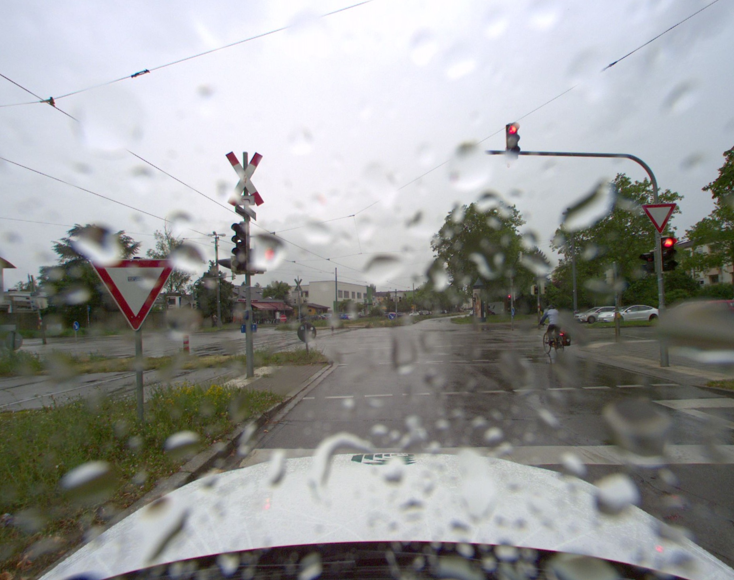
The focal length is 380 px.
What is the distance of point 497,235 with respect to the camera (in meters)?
47.4

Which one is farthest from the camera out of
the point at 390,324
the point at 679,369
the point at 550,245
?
the point at 550,245

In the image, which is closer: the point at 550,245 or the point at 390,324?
the point at 390,324

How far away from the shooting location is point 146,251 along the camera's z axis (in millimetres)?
49376

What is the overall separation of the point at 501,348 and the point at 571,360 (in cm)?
384

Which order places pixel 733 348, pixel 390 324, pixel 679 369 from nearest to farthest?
pixel 679 369, pixel 733 348, pixel 390 324

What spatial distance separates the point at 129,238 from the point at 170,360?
6880 cm

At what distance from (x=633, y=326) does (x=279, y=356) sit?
22.4 meters

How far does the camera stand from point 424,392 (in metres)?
6.94

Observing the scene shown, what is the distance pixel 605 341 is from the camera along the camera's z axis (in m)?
15.3

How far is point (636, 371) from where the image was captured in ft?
28.4

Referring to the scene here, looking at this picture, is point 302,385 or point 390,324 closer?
point 302,385

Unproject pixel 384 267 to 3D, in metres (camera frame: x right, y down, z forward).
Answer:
(1.70, -2.07, 36.17)

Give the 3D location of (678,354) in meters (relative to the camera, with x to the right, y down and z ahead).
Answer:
(8.76, 1.78, 10.46)

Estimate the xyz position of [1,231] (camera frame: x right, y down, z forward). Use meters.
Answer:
(-3.36, -0.52, 3.66)

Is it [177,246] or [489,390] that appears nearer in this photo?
[489,390]

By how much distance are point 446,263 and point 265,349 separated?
129 feet

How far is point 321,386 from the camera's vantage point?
25.2 ft

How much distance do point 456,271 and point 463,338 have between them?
1353 inches

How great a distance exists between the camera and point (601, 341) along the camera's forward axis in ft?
50.5

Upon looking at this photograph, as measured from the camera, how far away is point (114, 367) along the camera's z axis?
11.1m

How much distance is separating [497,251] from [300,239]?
44.1 metres

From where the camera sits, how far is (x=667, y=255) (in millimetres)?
37697
